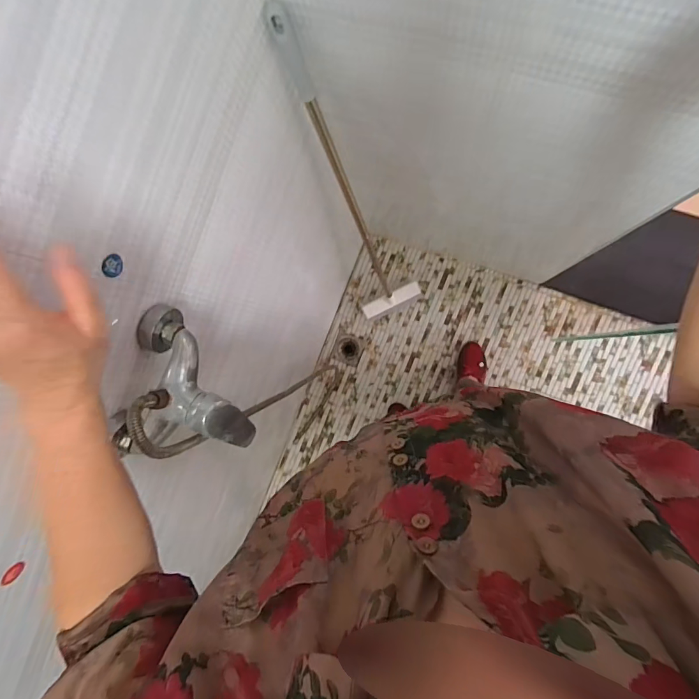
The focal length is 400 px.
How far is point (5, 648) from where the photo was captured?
19.25 inches

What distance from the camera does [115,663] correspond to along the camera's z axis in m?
0.283

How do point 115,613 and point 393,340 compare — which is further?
point 393,340

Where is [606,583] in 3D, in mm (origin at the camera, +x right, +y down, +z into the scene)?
(125, 114, 195)

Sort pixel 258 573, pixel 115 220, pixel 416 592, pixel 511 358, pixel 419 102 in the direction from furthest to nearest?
1. pixel 511 358
2. pixel 419 102
3. pixel 115 220
4. pixel 258 573
5. pixel 416 592

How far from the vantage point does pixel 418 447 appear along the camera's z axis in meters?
0.338

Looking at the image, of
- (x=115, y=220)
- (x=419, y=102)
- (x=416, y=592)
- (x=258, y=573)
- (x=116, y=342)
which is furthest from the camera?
(x=419, y=102)

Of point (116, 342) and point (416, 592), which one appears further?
point (116, 342)

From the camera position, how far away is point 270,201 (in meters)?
0.680

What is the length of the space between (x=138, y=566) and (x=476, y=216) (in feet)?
4.128

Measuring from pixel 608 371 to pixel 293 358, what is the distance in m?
0.983

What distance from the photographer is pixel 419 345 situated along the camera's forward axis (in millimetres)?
1358

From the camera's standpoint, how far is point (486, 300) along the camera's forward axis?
132.0cm

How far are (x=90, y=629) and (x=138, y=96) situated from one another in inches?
18.16

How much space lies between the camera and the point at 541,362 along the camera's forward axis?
4.215ft

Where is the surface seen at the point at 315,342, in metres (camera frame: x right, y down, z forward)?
(-0.113, -0.024, 1.326)

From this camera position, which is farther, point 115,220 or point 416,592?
point 115,220

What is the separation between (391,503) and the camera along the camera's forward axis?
0.295 meters

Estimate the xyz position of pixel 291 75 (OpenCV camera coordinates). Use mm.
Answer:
(-84, -394, 575)

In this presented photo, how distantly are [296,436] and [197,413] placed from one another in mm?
985

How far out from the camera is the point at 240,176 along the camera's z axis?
56.9 centimetres

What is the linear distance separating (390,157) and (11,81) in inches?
42.57

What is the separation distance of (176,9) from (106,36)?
0.285ft
